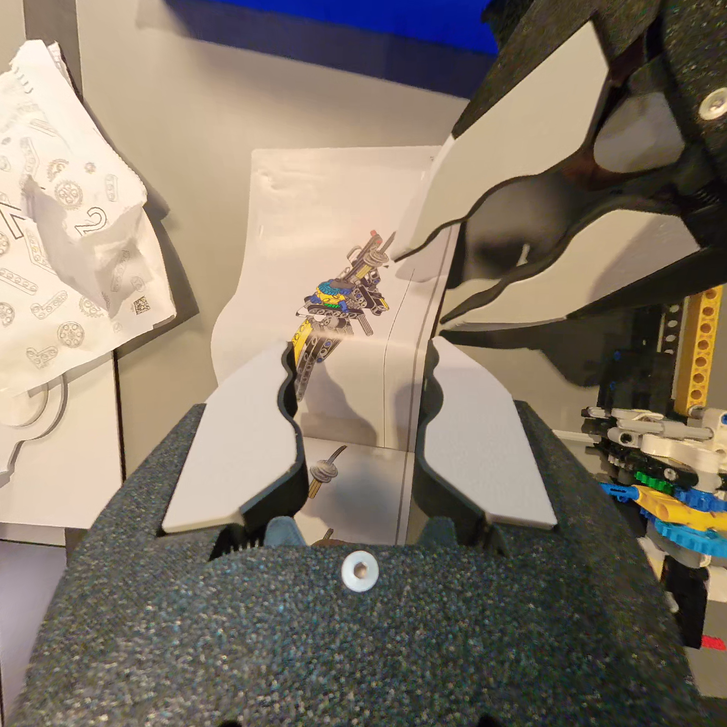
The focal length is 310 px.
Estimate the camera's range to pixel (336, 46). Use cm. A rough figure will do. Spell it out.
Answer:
Nineteen centimetres.
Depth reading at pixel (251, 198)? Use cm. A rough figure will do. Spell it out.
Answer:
Twenty centimetres.
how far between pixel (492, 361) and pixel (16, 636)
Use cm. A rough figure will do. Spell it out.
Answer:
Forty-five centimetres.
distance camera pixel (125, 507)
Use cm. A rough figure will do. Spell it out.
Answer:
Six centimetres.
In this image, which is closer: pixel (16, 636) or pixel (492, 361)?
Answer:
Pixel (492, 361).
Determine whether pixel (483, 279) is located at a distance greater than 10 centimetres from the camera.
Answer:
Yes.
